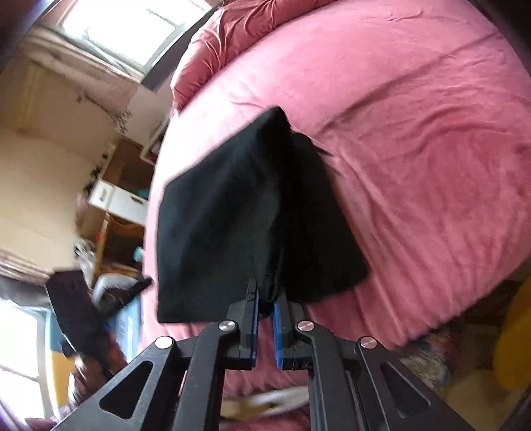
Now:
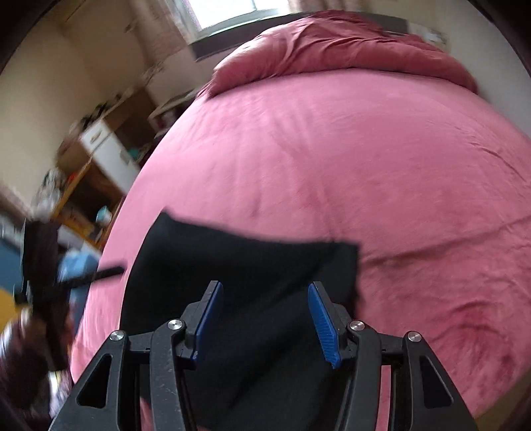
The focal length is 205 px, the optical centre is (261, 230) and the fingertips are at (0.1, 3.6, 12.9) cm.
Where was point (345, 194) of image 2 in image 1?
[288, 103]
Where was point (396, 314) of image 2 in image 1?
[365, 148]
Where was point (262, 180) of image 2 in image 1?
[232, 131]
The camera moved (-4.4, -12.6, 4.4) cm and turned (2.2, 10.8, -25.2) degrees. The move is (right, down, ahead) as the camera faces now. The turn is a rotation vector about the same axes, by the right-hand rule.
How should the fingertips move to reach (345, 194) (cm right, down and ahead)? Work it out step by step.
In image 1: (288, 103)
Lens distortion: too large to triangulate
Depth by eye: about 27.8 cm
Right of the camera: about 12.2 cm
Down from the camera: about -5.3 cm
Offset = (right, down, depth) - fingertips = (12.2, -5.3, 27.8) - (0.1, 3.6, 12.9) = (12.1, -8.9, 14.9) cm
Is that point where the fingertips would close? no
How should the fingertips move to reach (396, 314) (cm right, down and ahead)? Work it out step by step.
In image 1: (365, 148)
Lens distortion: too large to triangulate
Depth by eye: about 17.4 cm
Right of the camera: about 14.7 cm
Down from the camera: about 9.1 cm
Offset = (right, down, depth) - fingertips = (14.7, 9.1, 17.4) - (0.1, 3.6, 12.9) = (14.6, 5.5, 4.5) cm
Is that point where the fingertips would close? no
